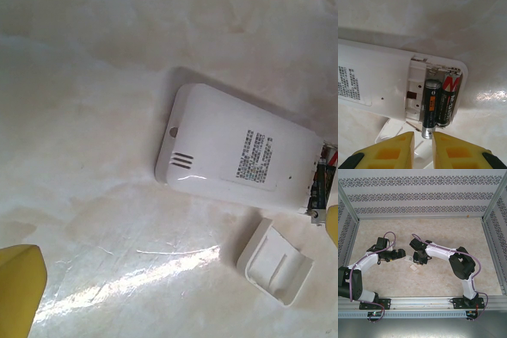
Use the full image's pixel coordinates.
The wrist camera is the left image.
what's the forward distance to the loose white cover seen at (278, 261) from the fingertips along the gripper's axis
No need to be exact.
roughly 10 centimeters
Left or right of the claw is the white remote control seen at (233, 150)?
right
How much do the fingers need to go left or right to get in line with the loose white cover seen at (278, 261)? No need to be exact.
4 centimeters to the right
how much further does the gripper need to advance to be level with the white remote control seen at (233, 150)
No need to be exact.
roughly 8 centimeters
